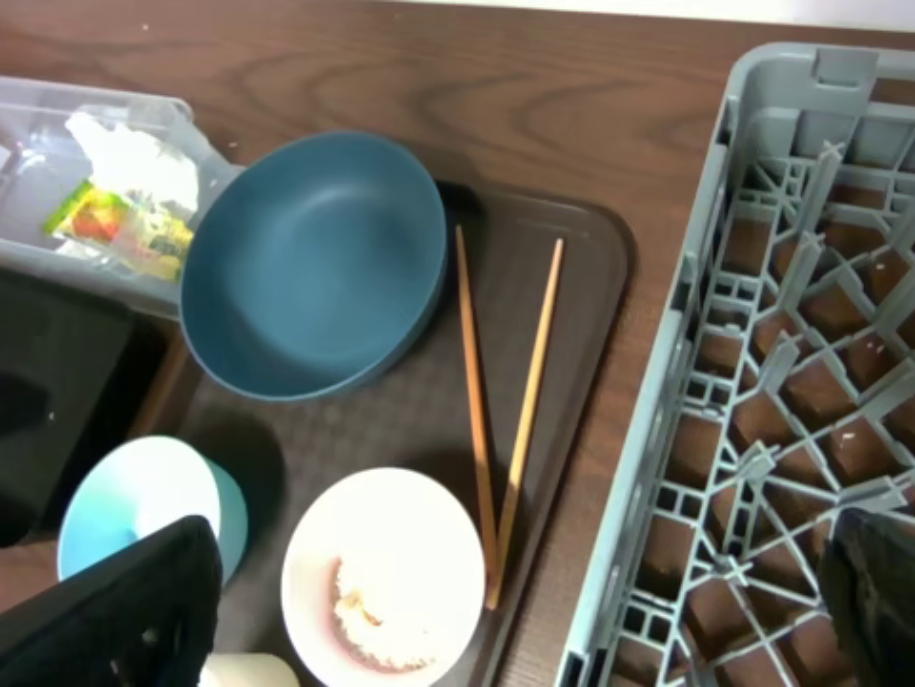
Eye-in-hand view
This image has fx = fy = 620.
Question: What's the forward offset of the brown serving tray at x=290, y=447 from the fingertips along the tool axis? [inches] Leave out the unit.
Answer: 11.3

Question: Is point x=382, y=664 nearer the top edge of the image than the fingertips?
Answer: no

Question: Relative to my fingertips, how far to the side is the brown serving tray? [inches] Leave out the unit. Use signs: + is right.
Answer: -6.1

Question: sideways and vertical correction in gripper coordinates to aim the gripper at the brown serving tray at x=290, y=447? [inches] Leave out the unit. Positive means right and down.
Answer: -6.1, 6.9

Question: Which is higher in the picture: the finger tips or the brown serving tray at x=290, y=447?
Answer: the brown serving tray at x=290, y=447

